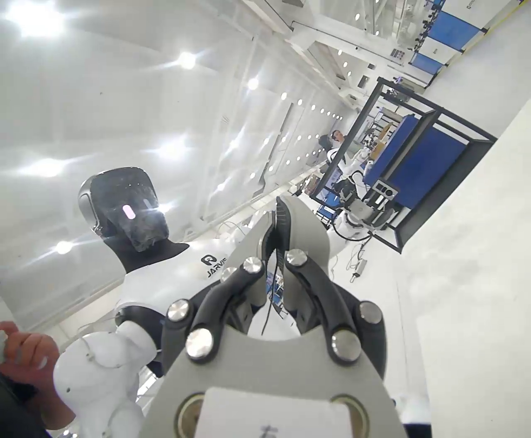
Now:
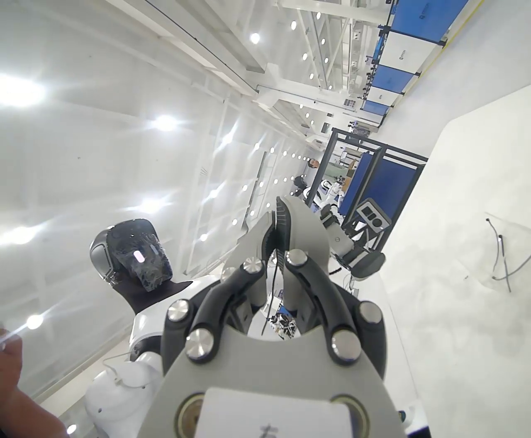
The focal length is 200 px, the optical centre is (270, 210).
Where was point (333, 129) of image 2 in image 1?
[380, 80]
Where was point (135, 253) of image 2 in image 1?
[124, 207]
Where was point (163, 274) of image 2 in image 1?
[157, 234]
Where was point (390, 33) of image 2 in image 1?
out of view
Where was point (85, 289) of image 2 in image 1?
hidden
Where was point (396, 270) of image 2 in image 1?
[427, 266]
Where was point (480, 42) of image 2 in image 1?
out of view
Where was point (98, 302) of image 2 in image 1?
hidden
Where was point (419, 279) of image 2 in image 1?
[458, 287]
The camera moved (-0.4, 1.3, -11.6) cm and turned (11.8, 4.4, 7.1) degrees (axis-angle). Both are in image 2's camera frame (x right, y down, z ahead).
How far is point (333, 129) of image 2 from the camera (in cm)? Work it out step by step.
Same point in image 1: (380, 80)
Lens distortion: small
Without the rotation = (380, 80) rotated by (-11.8, -4.4, -7.1) degrees = (339, 126)
Parallax in x = 339 − 333 = 6 px, too small to triangulate
Depth by eye ≈ 131.7 cm
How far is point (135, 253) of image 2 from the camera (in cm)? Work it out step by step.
Same point in image 1: (124, 207)
Lens distortion: too large to triangulate
Depth by eye ≈ 55.4 cm
